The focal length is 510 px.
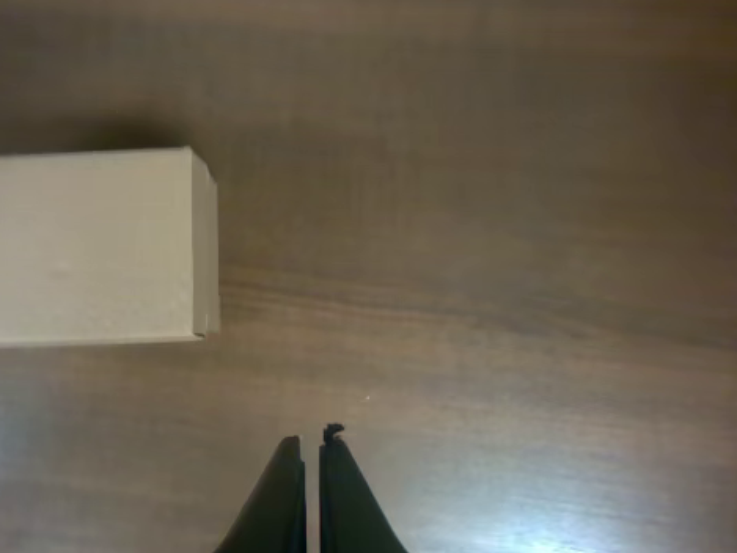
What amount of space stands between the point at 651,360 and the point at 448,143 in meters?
0.265

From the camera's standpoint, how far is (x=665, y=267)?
0.489 meters

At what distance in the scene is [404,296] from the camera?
465 mm

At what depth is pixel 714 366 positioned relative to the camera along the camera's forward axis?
48.2 cm

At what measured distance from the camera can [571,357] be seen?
0.472 metres

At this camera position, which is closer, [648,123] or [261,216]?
[261,216]

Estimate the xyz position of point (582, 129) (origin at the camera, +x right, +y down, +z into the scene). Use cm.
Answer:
(19.8, -13.8, 49.8)

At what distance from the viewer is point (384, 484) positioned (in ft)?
1.460

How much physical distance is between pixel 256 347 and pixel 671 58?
18.76 inches

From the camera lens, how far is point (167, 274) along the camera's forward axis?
348 millimetres

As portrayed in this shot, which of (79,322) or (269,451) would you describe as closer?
(79,322)

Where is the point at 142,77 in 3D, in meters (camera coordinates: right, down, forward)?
(-0.217, -0.191, 0.466)

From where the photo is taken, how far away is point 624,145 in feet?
1.638

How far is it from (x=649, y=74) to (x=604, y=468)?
36.7cm

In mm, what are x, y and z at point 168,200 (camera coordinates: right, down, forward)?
(-144, -55, 354)

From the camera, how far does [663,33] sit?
0.516 meters

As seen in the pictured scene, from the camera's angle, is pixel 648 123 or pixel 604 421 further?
pixel 648 123

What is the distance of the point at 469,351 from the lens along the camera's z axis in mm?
464

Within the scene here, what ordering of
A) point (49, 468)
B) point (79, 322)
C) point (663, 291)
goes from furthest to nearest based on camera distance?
1. point (663, 291)
2. point (49, 468)
3. point (79, 322)

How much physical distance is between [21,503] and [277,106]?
0.426 m

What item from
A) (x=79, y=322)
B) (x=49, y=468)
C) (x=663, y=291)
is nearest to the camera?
(x=79, y=322)

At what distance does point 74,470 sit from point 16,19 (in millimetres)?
435

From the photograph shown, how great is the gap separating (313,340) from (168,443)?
15.6cm
